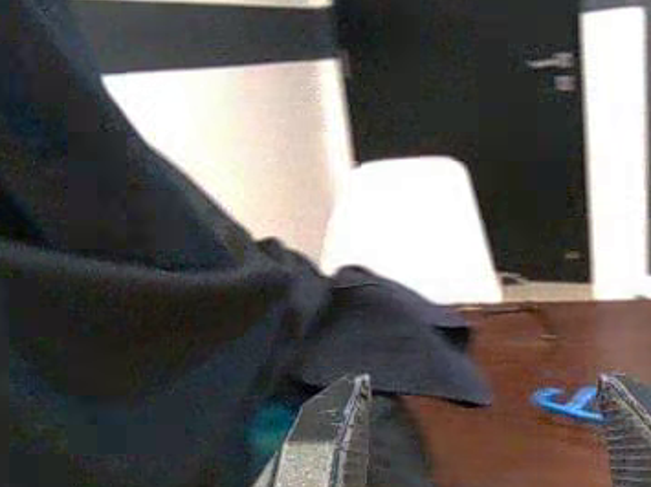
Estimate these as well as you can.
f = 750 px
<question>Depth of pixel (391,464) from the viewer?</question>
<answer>around 33.8 cm</answer>
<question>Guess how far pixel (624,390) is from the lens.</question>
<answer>around 10.0 cm</answer>
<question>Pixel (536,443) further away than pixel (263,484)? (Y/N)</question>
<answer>Y</answer>
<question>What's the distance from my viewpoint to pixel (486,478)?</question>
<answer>around 47.3 cm</answer>
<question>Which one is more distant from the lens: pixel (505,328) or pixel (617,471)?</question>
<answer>pixel (505,328)</answer>
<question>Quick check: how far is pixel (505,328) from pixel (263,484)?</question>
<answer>around 68.9 cm</answer>
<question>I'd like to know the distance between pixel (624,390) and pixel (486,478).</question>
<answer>around 40.1 cm</answer>
